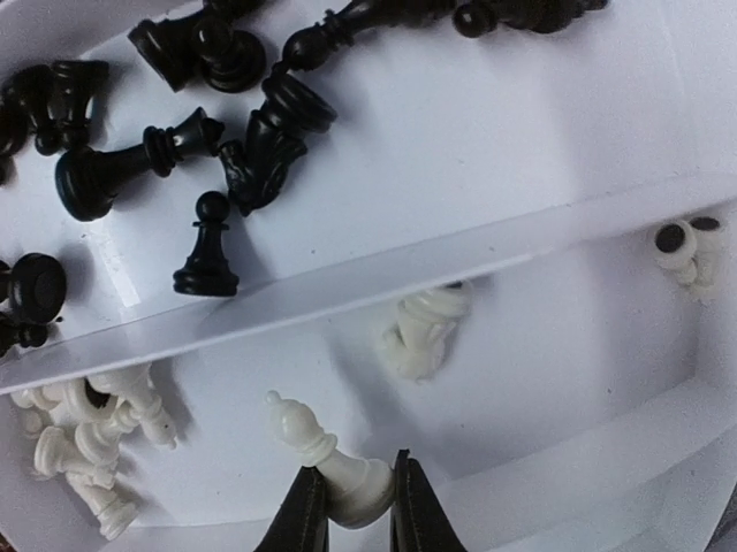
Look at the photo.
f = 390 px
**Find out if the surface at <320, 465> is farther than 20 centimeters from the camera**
No.

